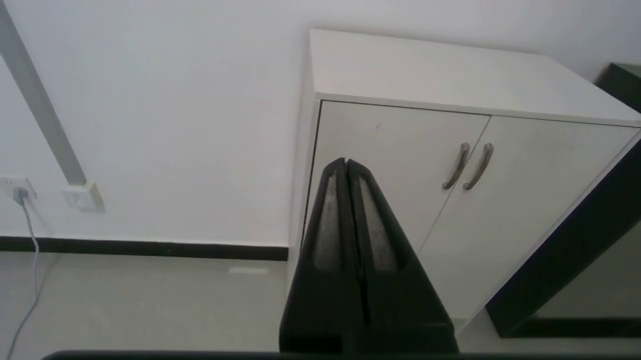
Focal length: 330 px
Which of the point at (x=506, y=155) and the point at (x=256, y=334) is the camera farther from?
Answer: The point at (x=256, y=334)
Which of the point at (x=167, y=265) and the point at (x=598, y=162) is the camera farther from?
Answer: The point at (x=167, y=265)
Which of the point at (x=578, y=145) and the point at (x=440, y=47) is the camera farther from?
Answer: The point at (x=440, y=47)
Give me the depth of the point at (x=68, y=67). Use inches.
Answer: 25 inches
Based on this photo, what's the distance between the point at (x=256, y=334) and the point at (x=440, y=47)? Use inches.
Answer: 34 inches
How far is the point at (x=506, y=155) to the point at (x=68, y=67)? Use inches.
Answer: 32 inches
